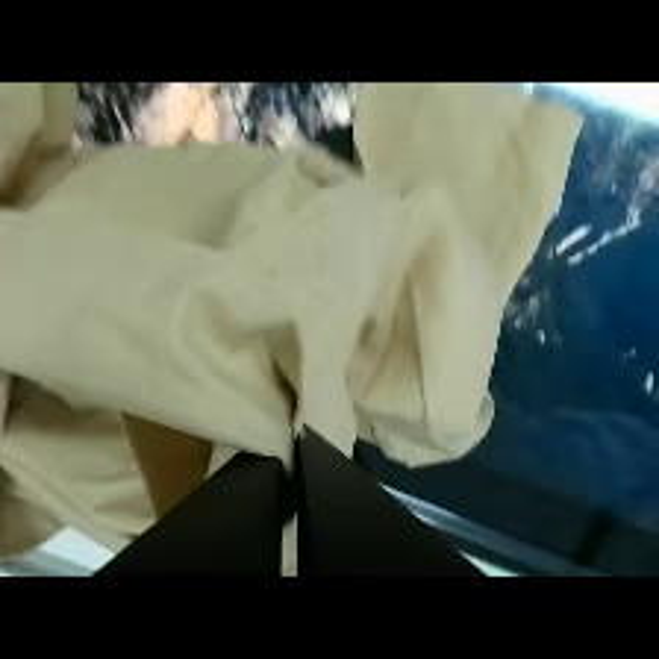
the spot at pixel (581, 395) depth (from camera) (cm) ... 44
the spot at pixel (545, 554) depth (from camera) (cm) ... 46
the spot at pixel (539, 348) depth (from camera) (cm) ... 44
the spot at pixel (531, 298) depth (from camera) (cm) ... 43
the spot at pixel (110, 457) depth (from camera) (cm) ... 39
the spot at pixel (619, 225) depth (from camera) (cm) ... 42
